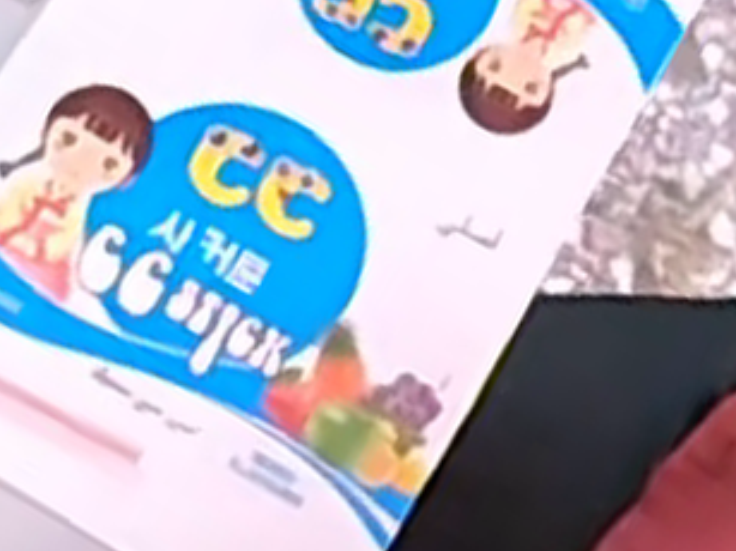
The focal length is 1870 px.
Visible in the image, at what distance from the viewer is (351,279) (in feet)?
1.456

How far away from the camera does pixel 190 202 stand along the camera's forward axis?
0.446m

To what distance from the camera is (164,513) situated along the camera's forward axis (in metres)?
0.428

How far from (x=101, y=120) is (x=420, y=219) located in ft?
0.265

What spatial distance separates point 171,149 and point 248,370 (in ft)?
0.189

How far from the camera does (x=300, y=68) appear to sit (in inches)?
17.97

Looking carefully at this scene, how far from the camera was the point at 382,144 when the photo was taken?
1.484 ft

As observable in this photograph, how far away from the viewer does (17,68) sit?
1.487 ft

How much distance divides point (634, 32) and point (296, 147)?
89 millimetres

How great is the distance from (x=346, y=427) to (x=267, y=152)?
70 millimetres

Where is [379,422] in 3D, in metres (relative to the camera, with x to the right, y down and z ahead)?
(0.003, 0.034, 0.435)

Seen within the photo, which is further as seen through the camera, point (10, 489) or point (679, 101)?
point (679, 101)

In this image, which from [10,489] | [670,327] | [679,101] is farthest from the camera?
[679,101]

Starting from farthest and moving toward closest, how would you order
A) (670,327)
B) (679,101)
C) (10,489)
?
1. (679,101)
2. (670,327)
3. (10,489)

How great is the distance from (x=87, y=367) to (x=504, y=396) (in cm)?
23.5

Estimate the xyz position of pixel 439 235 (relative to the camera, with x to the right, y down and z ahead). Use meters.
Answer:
(0.017, -0.010, 0.448)

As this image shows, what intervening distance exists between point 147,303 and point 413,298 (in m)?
0.063

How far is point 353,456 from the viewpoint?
433mm

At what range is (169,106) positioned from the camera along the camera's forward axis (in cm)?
45.3

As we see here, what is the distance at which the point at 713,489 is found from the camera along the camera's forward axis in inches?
20.78

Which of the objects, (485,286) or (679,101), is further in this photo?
(679,101)

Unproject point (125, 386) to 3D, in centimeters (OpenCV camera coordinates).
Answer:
(-5.6, 2.6, 43.4)

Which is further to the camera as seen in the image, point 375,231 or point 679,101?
point 679,101
